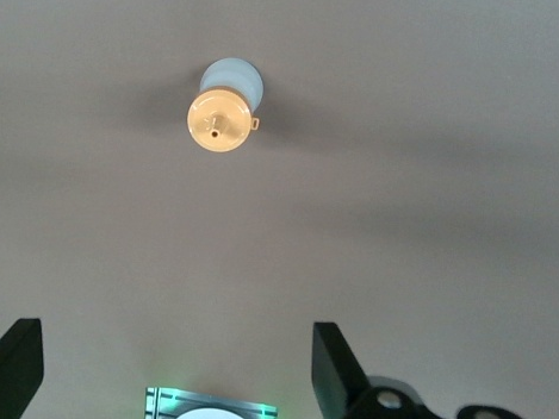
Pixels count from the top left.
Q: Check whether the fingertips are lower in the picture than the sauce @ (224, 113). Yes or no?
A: yes
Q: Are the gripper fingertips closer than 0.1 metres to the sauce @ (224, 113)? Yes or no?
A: no
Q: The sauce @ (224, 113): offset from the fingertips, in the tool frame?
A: right 0.023 metres / up 0.075 metres / forward 0.220 metres
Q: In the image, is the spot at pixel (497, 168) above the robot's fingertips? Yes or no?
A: yes
